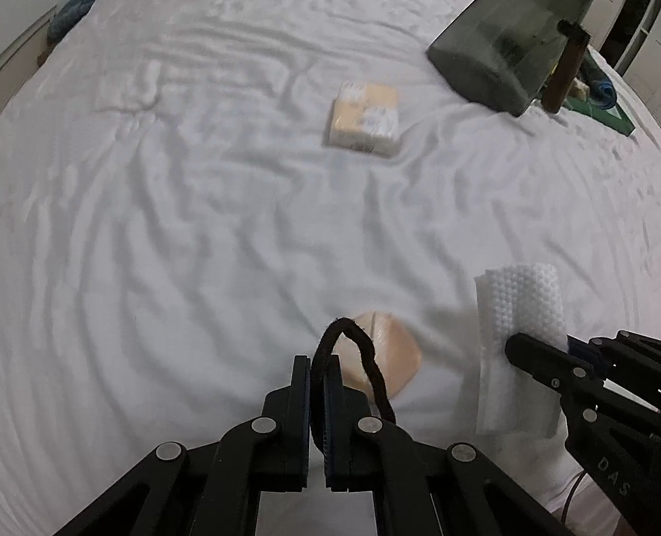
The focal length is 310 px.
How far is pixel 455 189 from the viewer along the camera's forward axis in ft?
0.72

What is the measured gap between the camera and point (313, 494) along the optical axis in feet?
0.46

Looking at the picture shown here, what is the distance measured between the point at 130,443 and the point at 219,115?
269 millimetres

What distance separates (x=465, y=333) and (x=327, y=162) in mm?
158

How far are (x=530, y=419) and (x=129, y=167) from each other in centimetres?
33.1

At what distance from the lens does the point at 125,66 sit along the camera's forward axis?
0.27m

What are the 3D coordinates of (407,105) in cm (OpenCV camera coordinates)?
(7.4, -15.6, 25.4)

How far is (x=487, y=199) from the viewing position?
0.22 meters

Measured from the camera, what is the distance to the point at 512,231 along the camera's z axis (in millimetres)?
210

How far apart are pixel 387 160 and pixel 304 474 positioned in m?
0.22

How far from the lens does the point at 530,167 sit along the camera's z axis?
23.8 cm

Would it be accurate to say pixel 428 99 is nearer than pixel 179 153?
No

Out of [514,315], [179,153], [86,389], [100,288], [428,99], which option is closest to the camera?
[514,315]

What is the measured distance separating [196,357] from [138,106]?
265 mm

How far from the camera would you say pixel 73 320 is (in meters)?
0.16

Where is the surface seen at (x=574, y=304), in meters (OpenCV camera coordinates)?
(0.202, 0.026, 0.190)

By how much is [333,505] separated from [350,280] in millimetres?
141

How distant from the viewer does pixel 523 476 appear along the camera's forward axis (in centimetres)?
14.5

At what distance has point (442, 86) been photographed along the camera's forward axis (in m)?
0.28

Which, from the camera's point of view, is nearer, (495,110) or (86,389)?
(86,389)

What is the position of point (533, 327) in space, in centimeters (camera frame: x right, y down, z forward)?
(9.4, 2.5, 11.6)

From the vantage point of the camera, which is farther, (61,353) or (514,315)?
(61,353)

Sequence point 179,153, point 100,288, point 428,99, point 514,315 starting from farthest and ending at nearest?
point 428,99, point 179,153, point 100,288, point 514,315
